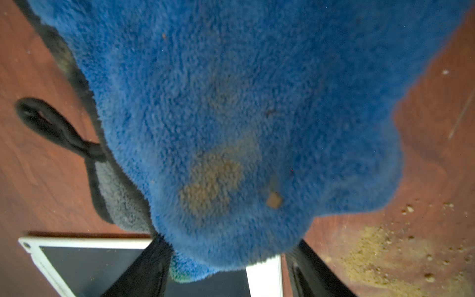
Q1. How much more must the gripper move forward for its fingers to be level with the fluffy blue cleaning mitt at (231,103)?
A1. 13 mm

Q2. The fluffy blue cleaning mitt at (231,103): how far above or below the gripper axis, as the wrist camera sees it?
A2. Up by 71 mm

